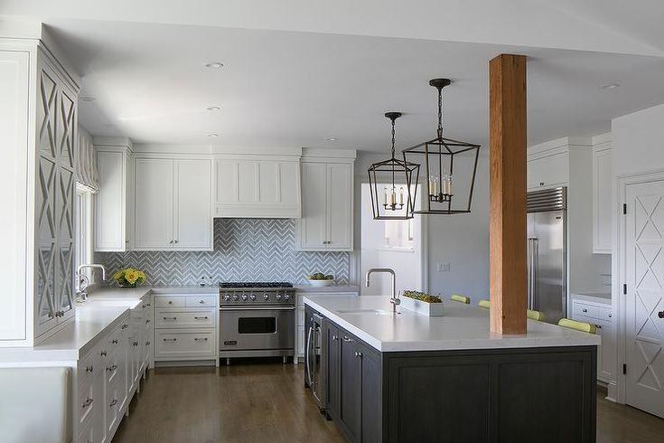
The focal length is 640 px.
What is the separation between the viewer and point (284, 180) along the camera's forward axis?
7.14 meters

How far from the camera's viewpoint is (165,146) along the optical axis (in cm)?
701

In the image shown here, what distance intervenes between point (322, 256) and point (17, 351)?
16.0ft

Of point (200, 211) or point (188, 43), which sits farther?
point (200, 211)

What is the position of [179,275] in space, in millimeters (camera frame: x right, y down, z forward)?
(-1770, 623, 7367)

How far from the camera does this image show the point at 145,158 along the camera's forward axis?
23.0 ft

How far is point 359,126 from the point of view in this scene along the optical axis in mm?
5871

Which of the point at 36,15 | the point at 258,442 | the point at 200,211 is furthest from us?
the point at 200,211

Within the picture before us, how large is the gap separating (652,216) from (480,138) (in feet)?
6.75

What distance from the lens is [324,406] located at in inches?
192

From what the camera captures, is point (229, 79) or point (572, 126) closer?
point (229, 79)

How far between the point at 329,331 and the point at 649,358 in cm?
257

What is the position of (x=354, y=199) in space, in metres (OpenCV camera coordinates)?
(0.27, -0.27, 7.67)

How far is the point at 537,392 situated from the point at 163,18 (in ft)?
8.97

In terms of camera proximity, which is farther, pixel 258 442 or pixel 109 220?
pixel 109 220

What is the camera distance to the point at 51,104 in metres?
3.37

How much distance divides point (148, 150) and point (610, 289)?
505 cm

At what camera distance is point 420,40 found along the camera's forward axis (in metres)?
3.36

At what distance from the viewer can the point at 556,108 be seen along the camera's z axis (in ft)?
16.6

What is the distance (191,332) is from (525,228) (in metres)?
4.29

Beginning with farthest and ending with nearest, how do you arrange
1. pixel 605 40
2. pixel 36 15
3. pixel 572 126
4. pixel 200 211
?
pixel 200 211
pixel 572 126
pixel 605 40
pixel 36 15

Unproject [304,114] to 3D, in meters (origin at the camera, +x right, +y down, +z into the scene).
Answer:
(-0.23, -0.90, 5.33)

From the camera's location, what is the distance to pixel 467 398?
3363 mm
